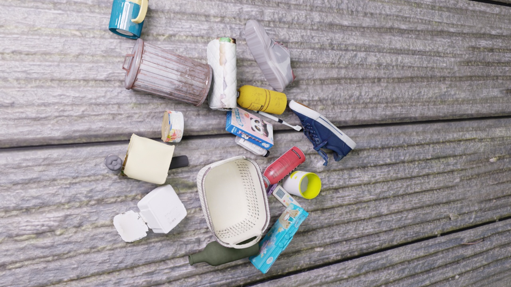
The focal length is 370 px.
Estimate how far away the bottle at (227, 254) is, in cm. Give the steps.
Edges: (189, 263), (258, 242)
Actual size ≈ 21.3 cm
Apparent size = √((258 - 189)² + (263 - 242)²) = 72 px
Distance = focal length × actual size / apparent size = 370 × 21.3 / 72 = 109.5 cm
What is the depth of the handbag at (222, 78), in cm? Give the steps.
Edges: (221, 37), (224, 110)
Actual size ≈ 20.5 cm
Apparent size = √((224 - 221)² + (110 - 37)²) = 73 px
Distance = focal length × actual size / apparent size = 370 × 20.5 / 73 = 103.9 cm
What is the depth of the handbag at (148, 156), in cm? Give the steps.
Edges: (126, 152), (170, 164)
Actual size ≈ 11.9 cm
Apparent size = √((170 - 126)² + (164 - 152)²) = 46 px
Distance = focal length × actual size / apparent size = 370 × 11.9 / 46 = 95.7 cm
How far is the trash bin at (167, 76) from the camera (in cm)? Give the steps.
Edges: (124, 59), (209, 91)
Actual size ≈ 23.6 cm
Apparent size = √((209 - 124)² + (91 - 59)²) = 91 px
Distance = focal length × actual size / apparent size = 370 × 23.6 / 91 = 96.0 cm
